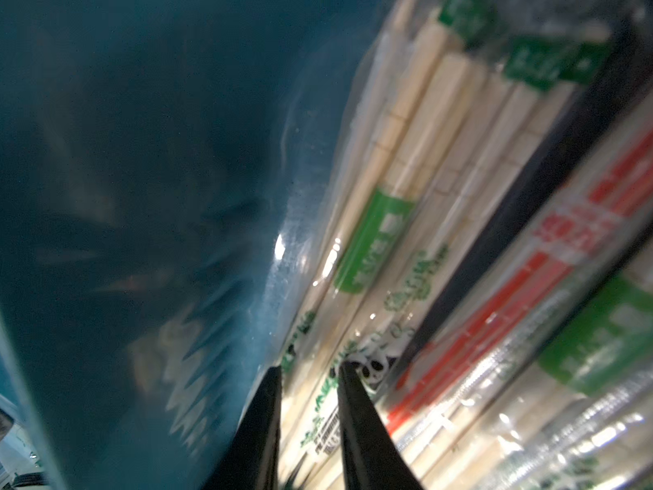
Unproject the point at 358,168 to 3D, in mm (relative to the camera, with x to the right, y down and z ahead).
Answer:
(8, -19, 74)

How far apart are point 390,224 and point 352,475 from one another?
0.207 ft

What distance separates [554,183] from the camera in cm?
6.7

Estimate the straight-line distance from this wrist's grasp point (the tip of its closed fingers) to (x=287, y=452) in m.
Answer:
0.057

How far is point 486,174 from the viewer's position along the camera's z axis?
6.9cm

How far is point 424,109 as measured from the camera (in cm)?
6.6

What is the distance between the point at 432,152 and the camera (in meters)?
0.069

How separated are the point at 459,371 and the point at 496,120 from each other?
2.55 inches

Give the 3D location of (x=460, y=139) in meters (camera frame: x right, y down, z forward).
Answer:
(0.031, -0.023, 0.067)

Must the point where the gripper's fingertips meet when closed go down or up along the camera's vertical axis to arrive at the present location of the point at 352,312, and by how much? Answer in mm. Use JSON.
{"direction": "up", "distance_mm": 27}

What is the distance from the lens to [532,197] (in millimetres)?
68

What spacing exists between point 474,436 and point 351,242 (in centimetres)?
7.4

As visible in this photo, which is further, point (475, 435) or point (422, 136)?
point (475, 435)

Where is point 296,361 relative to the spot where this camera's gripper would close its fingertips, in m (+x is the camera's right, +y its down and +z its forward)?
(-0.004, -0.006, 0.010)

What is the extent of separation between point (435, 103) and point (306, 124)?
33 mm

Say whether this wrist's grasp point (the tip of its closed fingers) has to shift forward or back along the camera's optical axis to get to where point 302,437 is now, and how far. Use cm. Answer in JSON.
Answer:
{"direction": "forward", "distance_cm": 2.6}

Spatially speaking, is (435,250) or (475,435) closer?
(435,250)

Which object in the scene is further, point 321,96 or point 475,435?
point 475,435

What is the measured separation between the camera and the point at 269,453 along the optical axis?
3.24 inches

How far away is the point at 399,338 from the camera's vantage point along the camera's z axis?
8.9 centimetres

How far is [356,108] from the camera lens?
0.071 meters

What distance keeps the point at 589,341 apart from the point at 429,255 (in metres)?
0.041

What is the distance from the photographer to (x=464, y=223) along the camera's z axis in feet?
0.237

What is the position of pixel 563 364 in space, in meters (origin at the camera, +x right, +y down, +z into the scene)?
(0.061, 0.029, 0.078)
